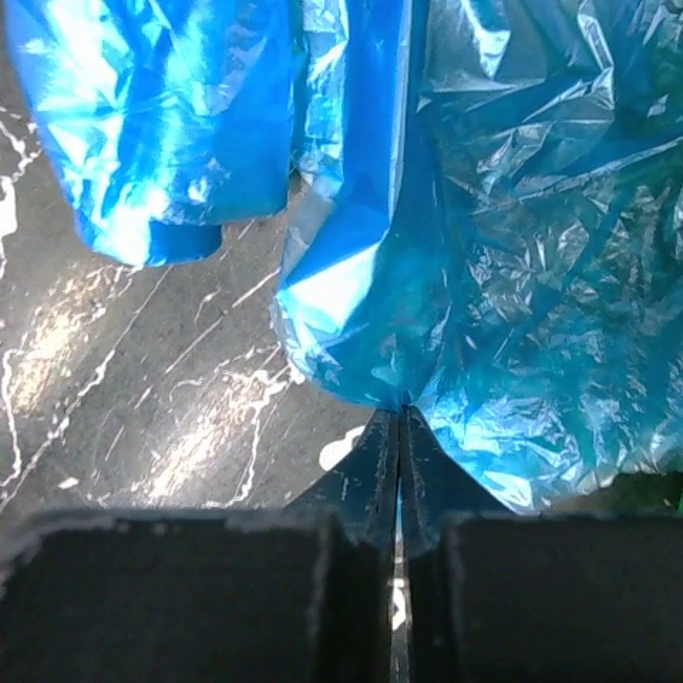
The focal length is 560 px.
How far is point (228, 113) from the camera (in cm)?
10.3
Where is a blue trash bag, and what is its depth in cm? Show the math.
Position in the image: (160, 98)
Edges: (40, 132), (292, 132)
Size in pixels = 292 - 40 = 252 px
True size ≈ 4.5 cm
Distance = focal length × true size / size in pixels = 560 × 4.5 / 252 = 10.0 cm
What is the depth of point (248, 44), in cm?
9.9
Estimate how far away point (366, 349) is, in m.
0.120
